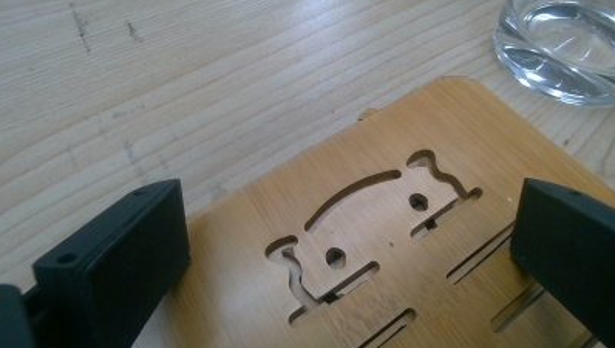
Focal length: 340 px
(1) When you look at this photo, can you tell me which of the two, the coaster located at [373, 242] or pixel [88, 99], is positioned farther away from the camera that took it? Reply in plain English.
Solution: Pixel [88, 99], by depth.
(2) What is the true 3D distance from the coaster located at [373, 242] to pixel [166, 334], in metres? Reply in plain English.
Solution: Approximately 0.061 metres.
(3) Looking at this photo, what's the depth of pixel [536, 214], in metres? Reply in plain English.
Solution: Looks like 0.074 metres.
(4) Which one is closer to the lens, pixel [393, 90] or pixel [166, 334], in this image? Reply in plain English.
Solution: Pixel [166, 334], it seems.
(5) Compare the depth of pixel [61, 16] and pixel [138, 112]; which is closer to the camera? Reply in plain English.
Solution: Closer: pixel [138, 112]
(6) depth of pixel [61, 79]
In metres, please. Reply in plain English.
Solution: Around 0.145 metres.
